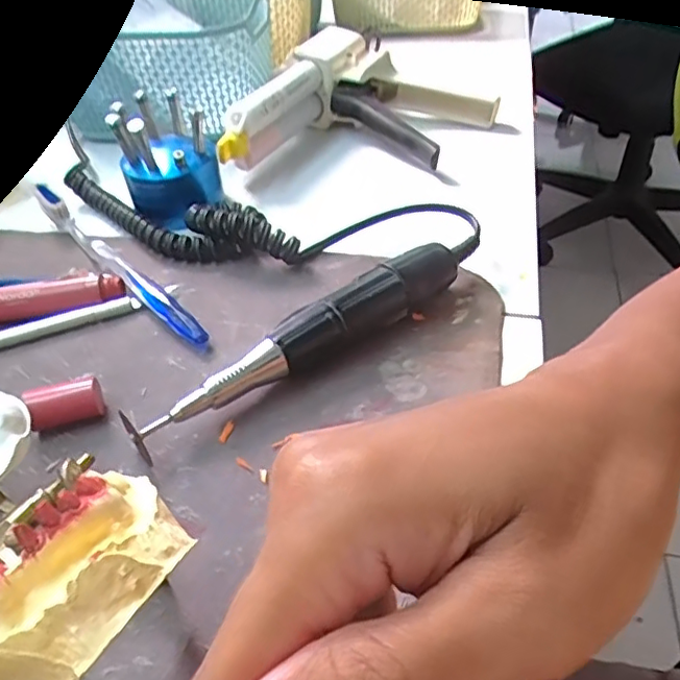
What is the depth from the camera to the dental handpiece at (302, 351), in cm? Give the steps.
Edges: (131, 441), (457, 254)
Physical size parallel to the image plane ~ 17.1 cm
Apparent size = sqrt((457 - 131)**2 + (441 - 254)**2) = 376 px
Focal length ~ 620 px
Distance from the camera = focal length * physical size / apparent size = 620 * 17.1 / 376 = 28.2 cm
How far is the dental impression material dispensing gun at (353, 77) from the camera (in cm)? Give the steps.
Edges: (228, 107), (499, 105)
Physical size parallel to the image plane ~ 19.1 cm
Apparent size = sqrt((499 - 228)**2 + (107 - 105)**2) = 271 px
Distance from the camera = focal length * physical size / apparent size = 620 * 19.1 / 271 = 43.7 cm
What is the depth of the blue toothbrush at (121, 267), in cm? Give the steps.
Edges: (34, 192), (208, 346)
Physical size parallel to the image plane ~ 13.4 cm
Apparent size = sqrt((208 - 34)**2 + (346 - 192)**2) = 232 px
Distance from the camera = focal length * physical size / apparent size = 620 * 13.4 / 232 = 35.8 cm
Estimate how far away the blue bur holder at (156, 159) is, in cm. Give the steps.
Edges: (135, 91), (183, 227)
Physical size parallel to the image plane ~ 9.1 cm
Apparent size = sqrt((183 - 135)**2 + (227 - 91)**2) = 144 px
Distance from the camera = focal length * physical size / apparent size = 620 * 9.1 / 144 = 39.2 cm
